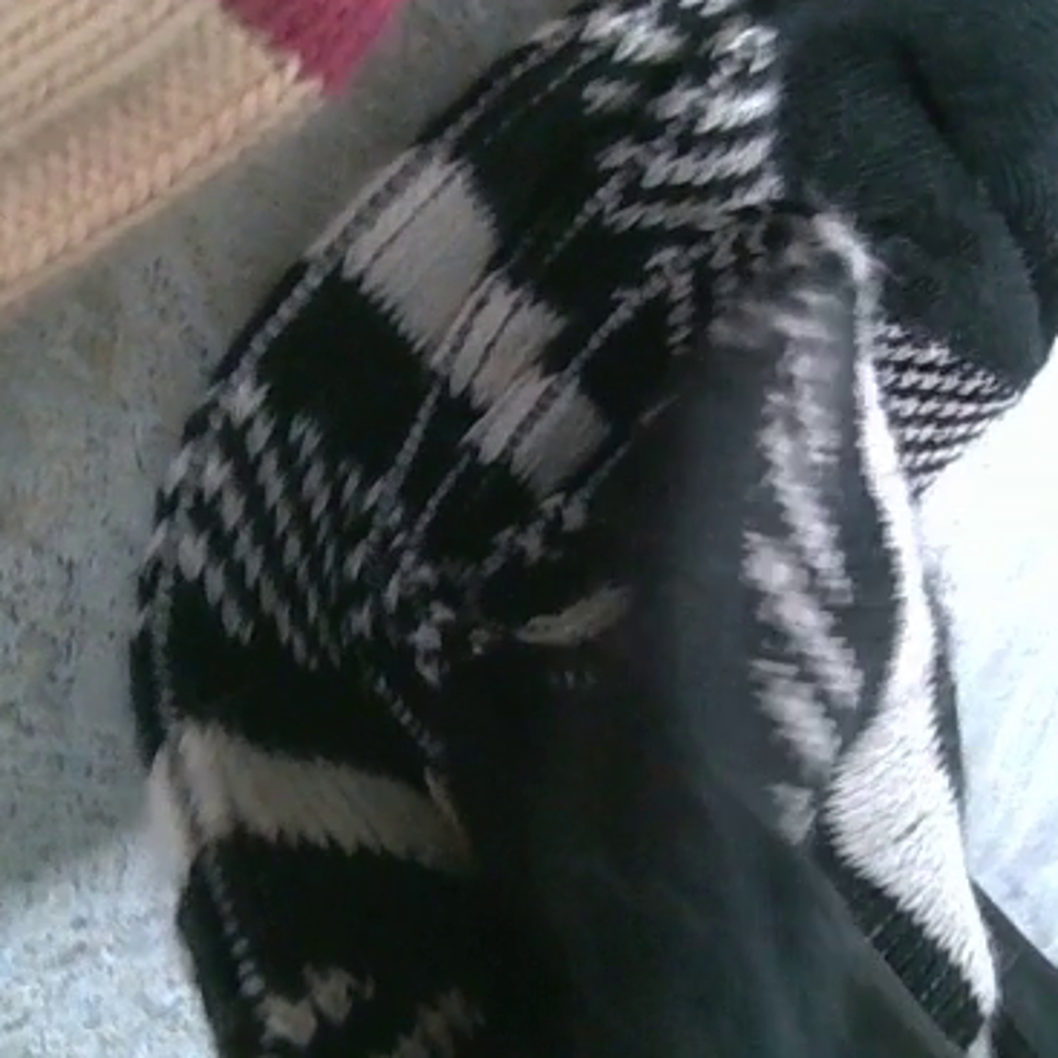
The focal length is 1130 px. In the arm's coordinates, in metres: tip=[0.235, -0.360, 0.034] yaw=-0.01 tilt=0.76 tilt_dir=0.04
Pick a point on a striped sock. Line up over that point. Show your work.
Striped sock: at (405, 494)
Spot straight below the gripper: (406, 718)
Gap right in the image ≈ -0.007 m
Gap up in the image ≈ 0.033 m
Image right, in the arm's axes = (cos(yaw), sin(yaw)) = (cos(-0.01), sin(-0.01)) = (1.000, -0.010)
Image up, in the arm's axes = (-sin(yaw), cos(yaw)) = (0.010, 1.000)
Move = gap right × image right + gap up × image up = -0.007 × (1.000, -0.010) + 0.033 × (0.010, 1.000) = (-0.007, 0.033) m
Target = tip + move = (0.235, -0.360) + (-0.007, 0.033) = (0.228, -0.327) m
Distance to move = √((-0.007)² + 0.033²) = 0.034 m
Lined up before the move (within 0.02 m)? 0.034 ≥ 0.02, so no
